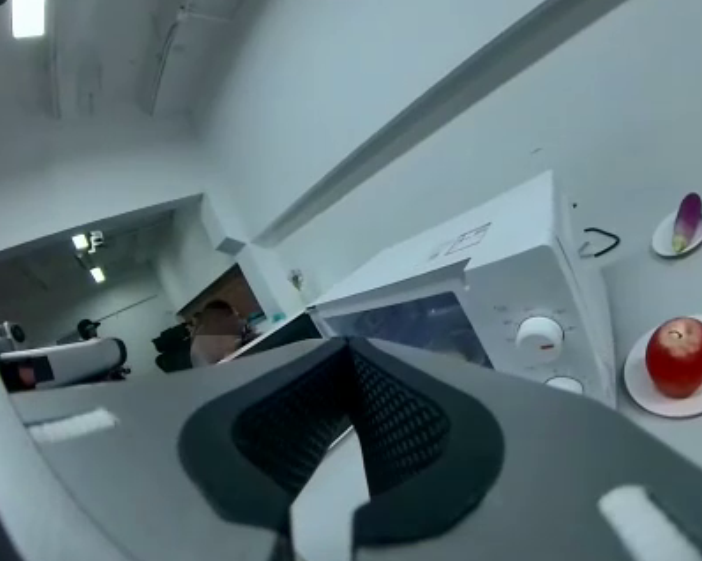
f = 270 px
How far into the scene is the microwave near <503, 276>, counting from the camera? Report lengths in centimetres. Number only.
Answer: 20.8
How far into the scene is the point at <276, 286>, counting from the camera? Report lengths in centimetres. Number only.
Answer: 251.0
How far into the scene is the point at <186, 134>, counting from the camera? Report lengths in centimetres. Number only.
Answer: 221.7
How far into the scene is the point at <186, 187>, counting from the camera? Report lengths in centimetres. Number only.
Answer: 218.0
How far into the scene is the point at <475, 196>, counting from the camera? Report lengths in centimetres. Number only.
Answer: 123.6
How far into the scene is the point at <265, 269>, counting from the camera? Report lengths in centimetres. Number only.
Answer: 248.3
